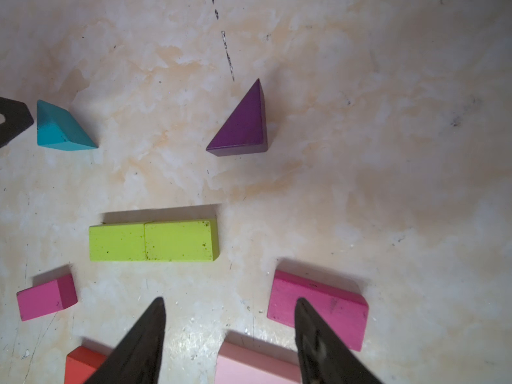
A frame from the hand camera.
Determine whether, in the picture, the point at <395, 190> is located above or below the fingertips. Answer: Above.
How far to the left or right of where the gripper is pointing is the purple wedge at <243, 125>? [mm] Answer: Right 10 millimeters.
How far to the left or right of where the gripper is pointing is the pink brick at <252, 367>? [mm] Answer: Right 18 millimeters.
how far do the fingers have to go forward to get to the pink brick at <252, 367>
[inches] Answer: 0.9 inches.
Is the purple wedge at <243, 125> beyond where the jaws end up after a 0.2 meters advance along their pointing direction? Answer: No.
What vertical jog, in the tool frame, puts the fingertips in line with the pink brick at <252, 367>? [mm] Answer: Down 89 millimeters.
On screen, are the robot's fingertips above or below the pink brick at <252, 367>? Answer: Above.
